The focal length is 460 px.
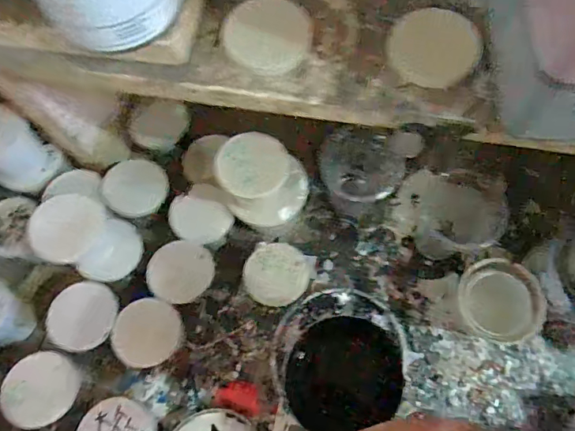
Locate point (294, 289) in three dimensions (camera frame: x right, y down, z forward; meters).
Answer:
(0.009, 0.086, 0.541)

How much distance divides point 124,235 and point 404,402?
0.382 metres

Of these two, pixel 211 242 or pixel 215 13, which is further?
pixel 211 242

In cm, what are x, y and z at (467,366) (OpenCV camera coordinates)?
(22.2, 18.5, 55.7)

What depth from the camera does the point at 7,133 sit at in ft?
1.770

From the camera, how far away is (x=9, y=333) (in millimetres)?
537

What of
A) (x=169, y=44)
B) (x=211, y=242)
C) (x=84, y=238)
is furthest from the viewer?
(x=211, y=242)

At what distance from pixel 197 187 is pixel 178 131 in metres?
0.107

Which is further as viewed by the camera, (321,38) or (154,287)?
(154,287)

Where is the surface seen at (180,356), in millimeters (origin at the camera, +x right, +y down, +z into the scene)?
(-126, 169, 570)

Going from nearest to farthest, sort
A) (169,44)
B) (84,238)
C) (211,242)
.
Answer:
1. (169,44)
2. (84,238)
3. (211,242)

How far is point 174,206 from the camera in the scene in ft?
1.799

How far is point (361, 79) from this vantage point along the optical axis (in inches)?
14.56

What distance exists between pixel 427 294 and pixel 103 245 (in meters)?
0.395

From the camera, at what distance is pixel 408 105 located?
361 millimetres

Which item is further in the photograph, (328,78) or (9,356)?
(9,356)

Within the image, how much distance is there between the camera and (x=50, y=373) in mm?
491

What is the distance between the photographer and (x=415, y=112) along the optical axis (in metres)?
0.359

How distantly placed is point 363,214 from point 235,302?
0.201 metres

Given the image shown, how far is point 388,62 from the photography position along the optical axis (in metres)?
0.376

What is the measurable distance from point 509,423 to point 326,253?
29.8 cm

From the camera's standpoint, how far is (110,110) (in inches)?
21.81

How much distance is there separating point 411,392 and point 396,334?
0.080 metres
